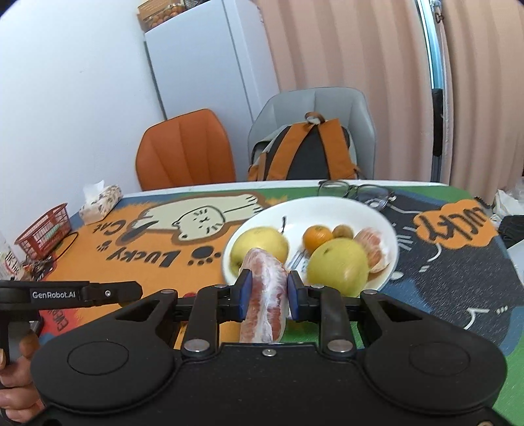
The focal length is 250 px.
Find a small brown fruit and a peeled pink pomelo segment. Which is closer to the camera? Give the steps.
Small brown fruit: pixel (343, 231), depth ≈ 29.9 cm
Peeled pink pomelo segment: pixel (267, 295), depth ≈ 11.9 cm
Compare the depths: 11.9 < 29.9
Closer: peeled pink pomelo segment
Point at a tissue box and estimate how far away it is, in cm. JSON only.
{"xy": [100, 203], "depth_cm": 57.7}
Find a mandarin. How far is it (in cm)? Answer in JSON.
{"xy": [317, 237], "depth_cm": 29.1}
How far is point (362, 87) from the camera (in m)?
1.228
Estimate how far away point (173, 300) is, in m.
0.084
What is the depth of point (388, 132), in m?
1.320
